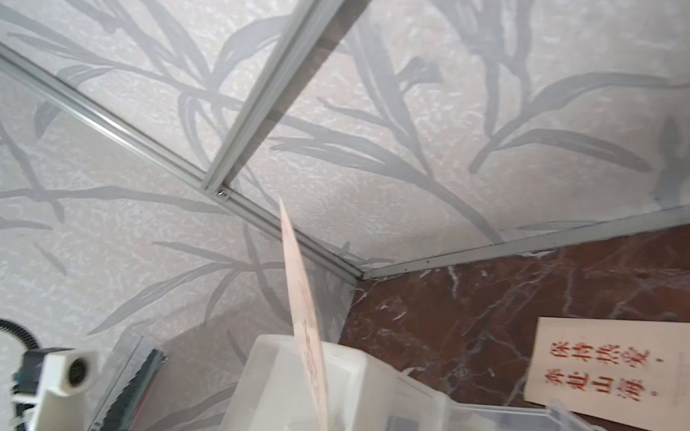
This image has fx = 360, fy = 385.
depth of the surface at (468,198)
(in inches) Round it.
That's 21 inches.
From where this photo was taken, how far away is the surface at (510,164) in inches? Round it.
It's 18 inches away.
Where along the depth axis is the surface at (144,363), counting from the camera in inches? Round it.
I'd estimate 24 inches.
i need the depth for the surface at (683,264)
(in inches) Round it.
Depth: 14 inches.
